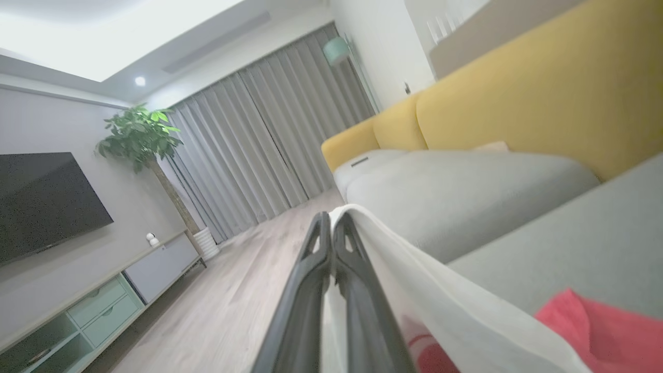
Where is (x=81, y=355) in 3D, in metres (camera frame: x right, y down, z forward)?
(-1.492, 0.941, 1.405)

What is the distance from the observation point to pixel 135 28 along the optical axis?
2308 mm

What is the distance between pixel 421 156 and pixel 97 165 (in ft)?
9.893

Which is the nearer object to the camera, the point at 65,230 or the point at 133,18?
the point at 65,230

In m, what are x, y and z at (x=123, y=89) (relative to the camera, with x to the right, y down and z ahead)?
(-2.609, -1.348, 3.058)

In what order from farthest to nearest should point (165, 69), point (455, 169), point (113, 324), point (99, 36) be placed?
1. point (165, 69)
2. point (99, 36)
3. point (113, 324)
4. point (455, 169)

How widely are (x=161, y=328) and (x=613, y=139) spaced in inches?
96.23

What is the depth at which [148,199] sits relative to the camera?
291.7 cm

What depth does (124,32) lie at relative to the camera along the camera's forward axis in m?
2.281

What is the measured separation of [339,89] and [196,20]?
1.858 m

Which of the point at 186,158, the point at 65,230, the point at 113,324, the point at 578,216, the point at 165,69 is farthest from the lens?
the point at 186,158

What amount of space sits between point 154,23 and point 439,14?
8.525 ft

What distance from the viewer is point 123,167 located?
2.747 m

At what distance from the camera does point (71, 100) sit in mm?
2434

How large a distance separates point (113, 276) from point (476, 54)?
2672 millimetres

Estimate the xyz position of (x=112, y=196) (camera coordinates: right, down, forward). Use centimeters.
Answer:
(-218.3, -0.8, 244.6)

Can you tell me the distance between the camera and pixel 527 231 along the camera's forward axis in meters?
0.403

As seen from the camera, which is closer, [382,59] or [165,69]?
[382,59]

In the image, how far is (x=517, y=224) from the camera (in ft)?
1.918

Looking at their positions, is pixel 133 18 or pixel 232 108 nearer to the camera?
pixel 133 18

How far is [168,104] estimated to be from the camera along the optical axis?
3.475 metres

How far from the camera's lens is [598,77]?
53.4cm

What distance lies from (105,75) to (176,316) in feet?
8.855
